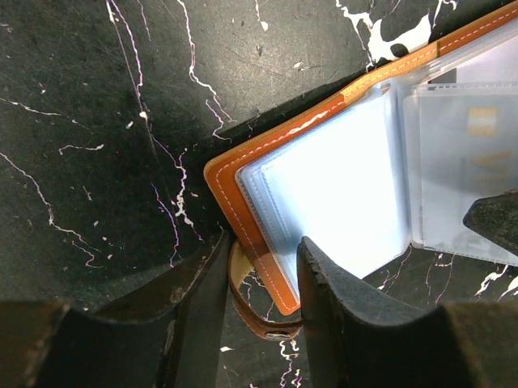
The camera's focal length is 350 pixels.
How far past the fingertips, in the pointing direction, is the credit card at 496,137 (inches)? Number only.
0.5
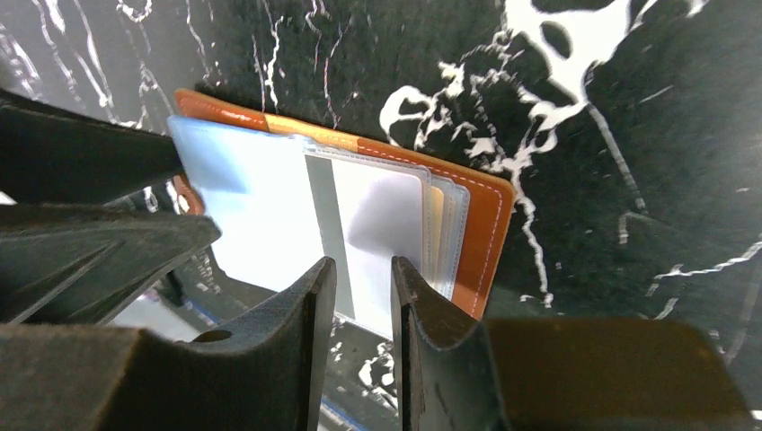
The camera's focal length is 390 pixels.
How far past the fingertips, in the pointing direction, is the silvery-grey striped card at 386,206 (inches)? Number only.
0.5
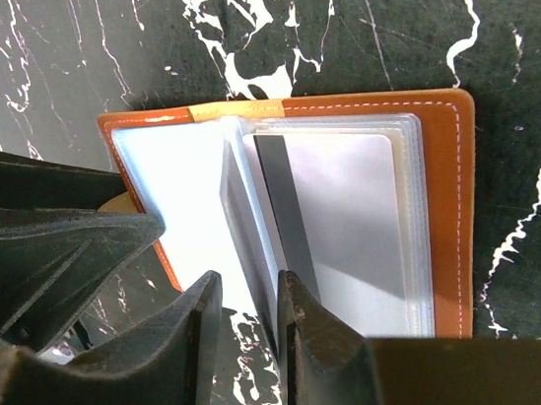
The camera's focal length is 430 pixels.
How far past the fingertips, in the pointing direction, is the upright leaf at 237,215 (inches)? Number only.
0.9
